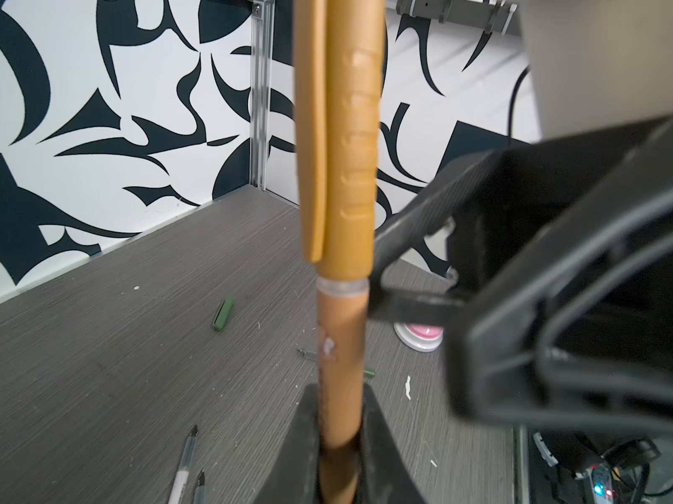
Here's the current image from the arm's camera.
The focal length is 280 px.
How far is pixel (86, 348) from pixel (26, 158)?
1: 169 mm
2: 269 mm
2
Compare the depth of pixel (414, 407) and pixel (408, 122); which is closer to the camera?
1: pixel (414, 407)
2: pixel (408, 122)
1
Is pixel (86, 348) less than 600 mm out from the lens?
1: No
2: Yes
2
